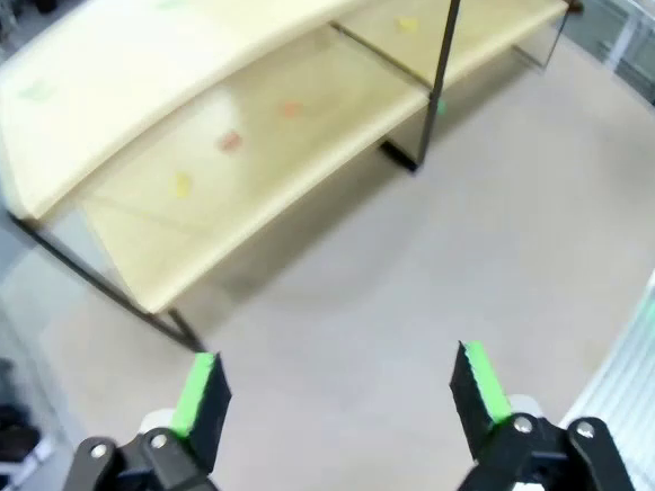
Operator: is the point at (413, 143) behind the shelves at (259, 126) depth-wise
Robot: yes
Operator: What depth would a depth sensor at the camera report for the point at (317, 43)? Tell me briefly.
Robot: Estimated at 506 millimetres.
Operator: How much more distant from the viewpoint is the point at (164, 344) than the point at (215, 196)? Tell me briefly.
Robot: Estimated 99 millimetres.
